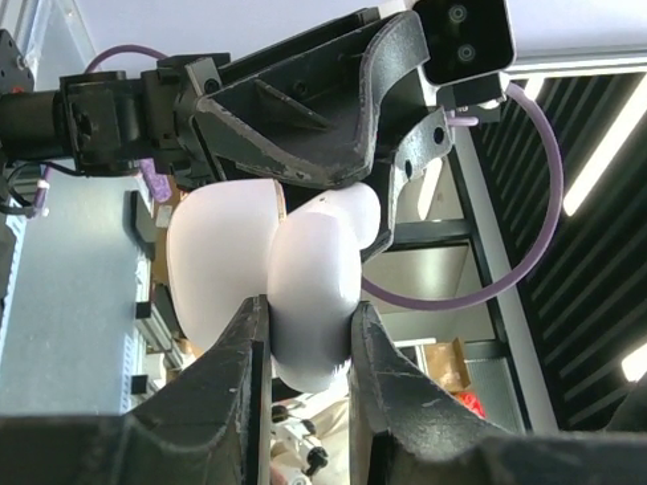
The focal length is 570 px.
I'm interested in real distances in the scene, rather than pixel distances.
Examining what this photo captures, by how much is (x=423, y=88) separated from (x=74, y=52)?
62.4 cm

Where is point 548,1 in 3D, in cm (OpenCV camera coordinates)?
(32.9, -35.3, 84.4)

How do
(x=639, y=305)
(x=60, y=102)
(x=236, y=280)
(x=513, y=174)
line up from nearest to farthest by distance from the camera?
(x=236, y=280) < (x=60, y=102) < (x=639, y=305) < (x=513, y=174)

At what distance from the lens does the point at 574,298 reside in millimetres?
3741

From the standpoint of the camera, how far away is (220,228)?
145mm

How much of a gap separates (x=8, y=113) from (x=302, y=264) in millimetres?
455

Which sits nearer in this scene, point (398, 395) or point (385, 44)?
point (398, 395)

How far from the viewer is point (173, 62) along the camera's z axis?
14.13 inches

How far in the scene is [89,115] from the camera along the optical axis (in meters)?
0.467

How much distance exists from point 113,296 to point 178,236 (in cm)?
72.8

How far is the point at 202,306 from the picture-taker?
0.146 metres

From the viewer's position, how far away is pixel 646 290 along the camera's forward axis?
3094 mm

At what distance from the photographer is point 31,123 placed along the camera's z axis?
481 mm

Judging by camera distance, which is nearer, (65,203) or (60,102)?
(60,102)

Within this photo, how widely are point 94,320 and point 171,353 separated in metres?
0.353

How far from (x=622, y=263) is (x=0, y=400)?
336.9cm

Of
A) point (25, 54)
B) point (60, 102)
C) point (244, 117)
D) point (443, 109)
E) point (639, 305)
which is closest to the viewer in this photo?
point (244, 117)

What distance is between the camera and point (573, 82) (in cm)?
363.0

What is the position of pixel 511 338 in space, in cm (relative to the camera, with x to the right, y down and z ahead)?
(130.8, 67.2, 403.6)

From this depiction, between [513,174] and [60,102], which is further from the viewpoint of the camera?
[513,174]

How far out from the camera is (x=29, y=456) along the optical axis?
32 millimetres

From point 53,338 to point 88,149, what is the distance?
0.235 metres

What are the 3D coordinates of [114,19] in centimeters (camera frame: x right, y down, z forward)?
(-29.2, -31.2, 78.7)
